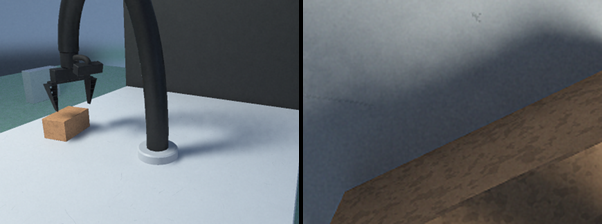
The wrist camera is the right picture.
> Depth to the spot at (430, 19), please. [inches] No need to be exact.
Looks like 6 inches.
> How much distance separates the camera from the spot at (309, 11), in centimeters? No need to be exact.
16 centimeters, roughly.
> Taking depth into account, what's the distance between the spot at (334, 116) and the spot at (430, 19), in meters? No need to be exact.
It's about 0.04 meters.
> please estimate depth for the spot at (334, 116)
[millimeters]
The camera is 166 millimeters from the spot at (334, 116).
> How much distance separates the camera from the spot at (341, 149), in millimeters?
Maybe 168 millimeters.
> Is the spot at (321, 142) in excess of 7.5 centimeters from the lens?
Yes.
